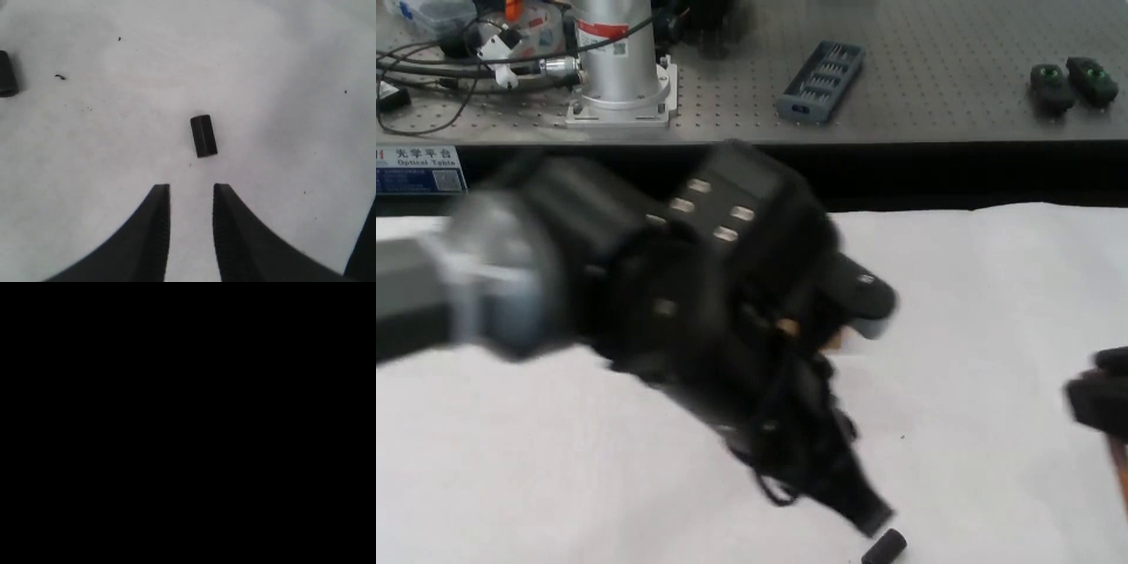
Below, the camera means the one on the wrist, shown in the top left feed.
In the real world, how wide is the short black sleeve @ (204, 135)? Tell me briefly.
roughly 17 mm
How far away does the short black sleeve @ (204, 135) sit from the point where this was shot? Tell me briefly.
237 mm, roughly.
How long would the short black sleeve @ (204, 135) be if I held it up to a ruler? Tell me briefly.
Somewhere around 33 mm.
